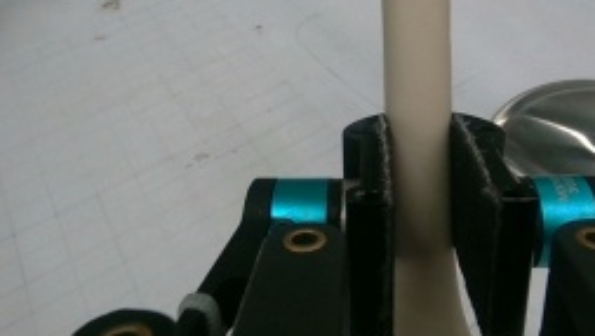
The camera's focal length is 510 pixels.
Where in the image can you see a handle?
(x=415, y=36)
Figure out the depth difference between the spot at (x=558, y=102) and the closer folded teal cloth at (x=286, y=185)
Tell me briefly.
I can't see the folded teal cloth here.
